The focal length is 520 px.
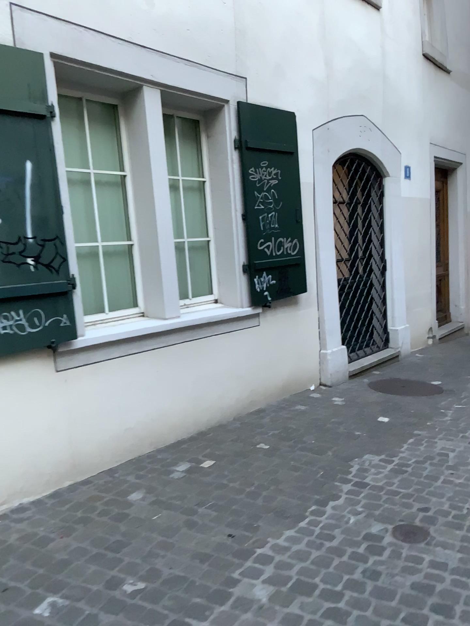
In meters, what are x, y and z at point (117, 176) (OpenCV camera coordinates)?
(-0.85, -0.95, 3.83)

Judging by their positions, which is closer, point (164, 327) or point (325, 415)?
point (164, 327)

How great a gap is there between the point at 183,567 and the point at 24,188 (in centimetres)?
211

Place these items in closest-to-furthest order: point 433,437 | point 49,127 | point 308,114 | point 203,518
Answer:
point 203,518
point 49,127
point 433,437
point 308,114

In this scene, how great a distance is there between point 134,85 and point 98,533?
289cm

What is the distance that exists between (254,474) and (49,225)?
6.30ft

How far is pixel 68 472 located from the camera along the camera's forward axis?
3.18 metres

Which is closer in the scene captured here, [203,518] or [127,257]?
[203,518]

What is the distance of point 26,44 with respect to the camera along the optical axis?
2.94m

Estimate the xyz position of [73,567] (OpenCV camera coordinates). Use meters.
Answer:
(-0.71, 1.15, 2.30)

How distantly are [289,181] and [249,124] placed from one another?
0.63m

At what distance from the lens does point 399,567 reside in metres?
2.20

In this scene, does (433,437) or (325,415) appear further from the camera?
(325,415)

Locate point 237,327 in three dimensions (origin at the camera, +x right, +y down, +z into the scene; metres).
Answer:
(0.03, 0.18, 4.38)

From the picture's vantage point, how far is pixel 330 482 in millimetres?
3061

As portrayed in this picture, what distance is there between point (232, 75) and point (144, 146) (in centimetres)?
109

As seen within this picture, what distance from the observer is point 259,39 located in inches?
177

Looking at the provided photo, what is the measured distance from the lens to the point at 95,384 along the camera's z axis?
335 centimetres

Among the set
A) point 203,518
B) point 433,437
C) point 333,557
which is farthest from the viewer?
point 433,437

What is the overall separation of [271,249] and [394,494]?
2401mm

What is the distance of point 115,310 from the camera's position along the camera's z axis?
3887 mm

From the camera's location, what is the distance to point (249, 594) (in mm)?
2074

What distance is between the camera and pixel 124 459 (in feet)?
11.5
